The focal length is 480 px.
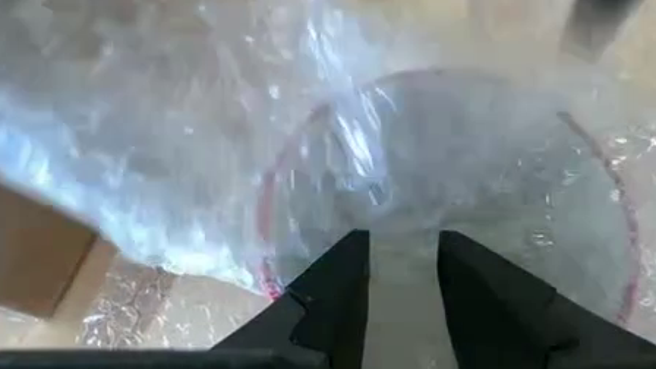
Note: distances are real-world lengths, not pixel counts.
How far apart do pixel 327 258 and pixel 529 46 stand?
0.208m

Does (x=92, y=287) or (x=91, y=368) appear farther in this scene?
(x=92, y=287)

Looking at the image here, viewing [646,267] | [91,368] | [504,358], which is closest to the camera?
[91,368]

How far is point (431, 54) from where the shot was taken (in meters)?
0.244

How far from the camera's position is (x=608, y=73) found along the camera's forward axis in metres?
0.232

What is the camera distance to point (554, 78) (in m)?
0.233

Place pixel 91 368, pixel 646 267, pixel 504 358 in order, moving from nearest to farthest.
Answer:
pixel 91 368
pixel 504 358
pixel 646 267

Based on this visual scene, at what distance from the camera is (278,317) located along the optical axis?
67 millimetres

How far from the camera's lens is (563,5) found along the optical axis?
10.01 inches

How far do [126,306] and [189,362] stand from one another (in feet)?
0.594

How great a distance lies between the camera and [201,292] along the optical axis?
0.651ft

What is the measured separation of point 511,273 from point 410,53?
0.610ft

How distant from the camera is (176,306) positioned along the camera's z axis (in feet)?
0.644

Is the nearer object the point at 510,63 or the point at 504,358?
the point at 504,358

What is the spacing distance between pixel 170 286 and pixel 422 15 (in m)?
0.188

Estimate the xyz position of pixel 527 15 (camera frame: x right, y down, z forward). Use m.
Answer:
(0.111, -0.094, 0.252)

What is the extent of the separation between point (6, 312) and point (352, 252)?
169 mm

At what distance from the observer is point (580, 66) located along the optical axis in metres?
0.235

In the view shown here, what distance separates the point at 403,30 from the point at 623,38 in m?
0.119

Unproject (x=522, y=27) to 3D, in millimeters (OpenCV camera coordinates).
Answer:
(106, -86, 249)

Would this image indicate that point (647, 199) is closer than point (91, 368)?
No

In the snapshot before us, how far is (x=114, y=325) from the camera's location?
0.195 metres

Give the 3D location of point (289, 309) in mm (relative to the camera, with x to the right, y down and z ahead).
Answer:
(-5, 18, 69)
